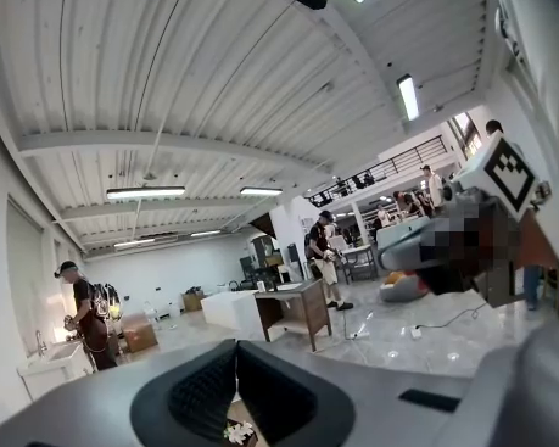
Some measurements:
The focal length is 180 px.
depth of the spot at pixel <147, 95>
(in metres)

~1.362m.

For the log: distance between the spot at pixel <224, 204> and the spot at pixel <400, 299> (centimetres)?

~436.5cm.

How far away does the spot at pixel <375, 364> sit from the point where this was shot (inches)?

~55.6in.

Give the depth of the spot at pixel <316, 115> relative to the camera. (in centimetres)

~278.4cm.

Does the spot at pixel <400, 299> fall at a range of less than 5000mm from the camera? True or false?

True.

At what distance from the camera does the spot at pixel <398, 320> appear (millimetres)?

~2098mm.

